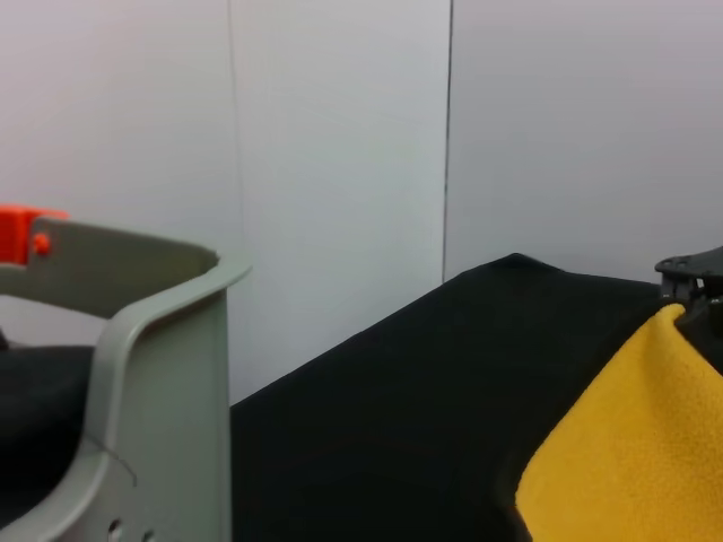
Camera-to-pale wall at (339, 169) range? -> around 65.1 centimetres
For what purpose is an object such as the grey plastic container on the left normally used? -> It is normally used for holding or storing items.
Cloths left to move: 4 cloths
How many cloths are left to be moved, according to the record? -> 4 cloths
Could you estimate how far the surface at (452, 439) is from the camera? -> around 49.8 centimetres
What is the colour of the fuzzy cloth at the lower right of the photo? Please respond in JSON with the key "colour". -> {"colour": "yellow"}
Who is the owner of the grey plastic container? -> The owner of the container cannot be determined from the photo.
